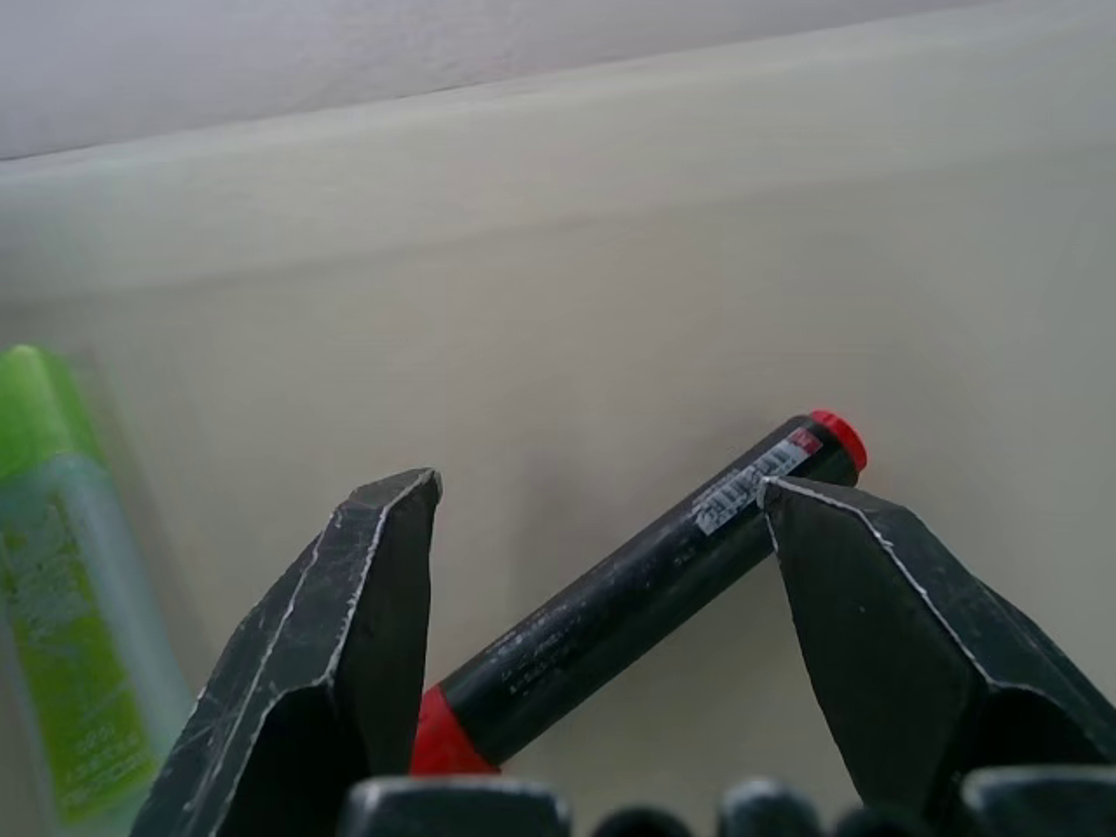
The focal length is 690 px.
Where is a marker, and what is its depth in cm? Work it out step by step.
Location: (646, 592)
Edge pixels: (603, 560), (662, 638)
Apparent size = sqrt((662 - 603)^2 + (638 - 560)^2) = 98 px
Physical size: about 1.6 cm
Depth = focal length * physical size / apparent size = 690 * 1.6 / 98 = 11.3 cm
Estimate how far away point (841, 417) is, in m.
0.13
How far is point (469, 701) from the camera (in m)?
0.11
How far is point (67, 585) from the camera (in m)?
0.12
